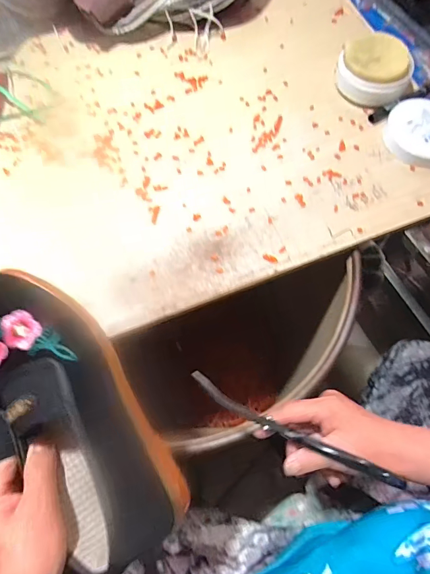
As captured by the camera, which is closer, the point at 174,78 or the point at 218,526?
the point at 218,526

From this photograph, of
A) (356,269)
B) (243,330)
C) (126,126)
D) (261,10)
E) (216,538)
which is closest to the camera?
(216,538)

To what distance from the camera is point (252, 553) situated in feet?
1.388

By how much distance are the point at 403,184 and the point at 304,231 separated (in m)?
0.160

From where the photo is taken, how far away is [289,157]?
53.4 cm

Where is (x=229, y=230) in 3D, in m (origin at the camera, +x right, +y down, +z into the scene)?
(0.018, -0.072, 0.490)

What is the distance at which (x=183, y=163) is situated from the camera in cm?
52.5

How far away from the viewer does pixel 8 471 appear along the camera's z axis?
28.0 centimetres

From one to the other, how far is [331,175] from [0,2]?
533 millimetres

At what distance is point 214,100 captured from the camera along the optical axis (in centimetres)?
56.8

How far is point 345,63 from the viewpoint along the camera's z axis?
557mm

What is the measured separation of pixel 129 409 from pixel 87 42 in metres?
0.593

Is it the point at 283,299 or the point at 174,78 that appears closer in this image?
the point at 174,78

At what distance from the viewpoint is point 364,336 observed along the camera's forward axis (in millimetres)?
1058

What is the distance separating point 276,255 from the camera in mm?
480

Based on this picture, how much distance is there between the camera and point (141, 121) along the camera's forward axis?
21.71 inches

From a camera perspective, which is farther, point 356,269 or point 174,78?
point 174,78

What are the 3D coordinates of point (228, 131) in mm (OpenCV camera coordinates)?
(19, -223, 549)

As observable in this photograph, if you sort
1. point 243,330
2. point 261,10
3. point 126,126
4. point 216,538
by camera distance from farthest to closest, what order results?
point 243,330
point 261,10
point 126,126
point 216,538

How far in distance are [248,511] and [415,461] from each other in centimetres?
64.1

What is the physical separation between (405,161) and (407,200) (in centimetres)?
6.2

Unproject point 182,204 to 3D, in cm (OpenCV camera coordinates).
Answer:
(-4.3, -10.7, 50.0)

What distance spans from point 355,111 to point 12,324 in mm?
540
